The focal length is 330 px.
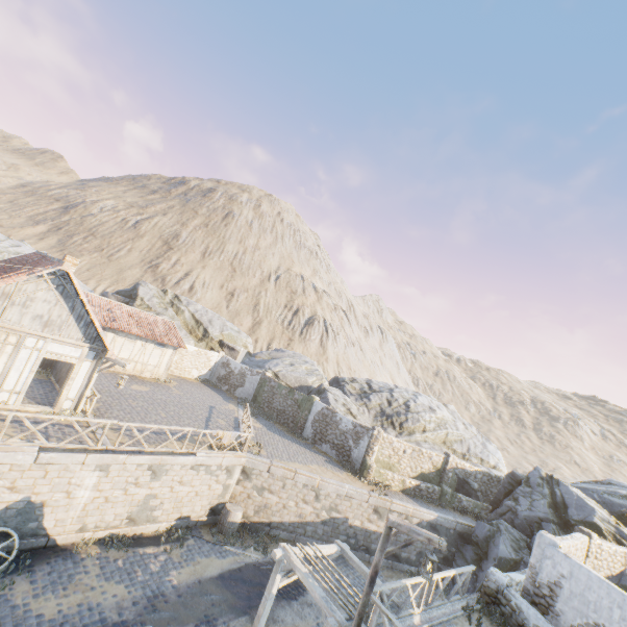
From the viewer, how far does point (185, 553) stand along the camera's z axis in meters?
13.9

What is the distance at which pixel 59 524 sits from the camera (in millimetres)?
11867

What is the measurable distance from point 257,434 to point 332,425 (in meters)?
5.73

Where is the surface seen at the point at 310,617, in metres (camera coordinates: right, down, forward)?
(-0.10, 11.86, 13.16)

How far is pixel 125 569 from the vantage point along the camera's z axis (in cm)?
1201

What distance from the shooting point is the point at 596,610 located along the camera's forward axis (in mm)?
10328

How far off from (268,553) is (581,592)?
12.2 m

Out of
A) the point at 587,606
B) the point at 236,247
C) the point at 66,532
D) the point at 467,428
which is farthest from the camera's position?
the point at 236,247

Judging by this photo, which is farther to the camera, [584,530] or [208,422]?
[208,422]

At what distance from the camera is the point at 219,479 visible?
651 inches

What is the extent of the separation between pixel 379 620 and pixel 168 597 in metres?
7.36

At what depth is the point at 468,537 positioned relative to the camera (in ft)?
66.7

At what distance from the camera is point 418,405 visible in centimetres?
3305

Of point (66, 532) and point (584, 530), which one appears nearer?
point (66, 532)

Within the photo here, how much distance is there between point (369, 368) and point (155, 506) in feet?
193

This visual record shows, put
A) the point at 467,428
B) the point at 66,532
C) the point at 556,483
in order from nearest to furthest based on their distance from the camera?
the point at 66,532
the point at 556,483
the point at 467,428

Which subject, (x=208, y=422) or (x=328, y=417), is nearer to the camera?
(x=208, y=422)

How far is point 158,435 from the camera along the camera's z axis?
1595 cm

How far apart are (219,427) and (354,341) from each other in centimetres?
5479

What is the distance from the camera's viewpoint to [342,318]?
2995 inches

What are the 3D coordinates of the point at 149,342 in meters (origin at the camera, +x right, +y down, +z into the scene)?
(-12.50, 2.19, 25.44)

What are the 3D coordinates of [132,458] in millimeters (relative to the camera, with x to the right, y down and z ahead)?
(-7092, 5709, 13158)

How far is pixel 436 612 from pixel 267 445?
1229 centimetres
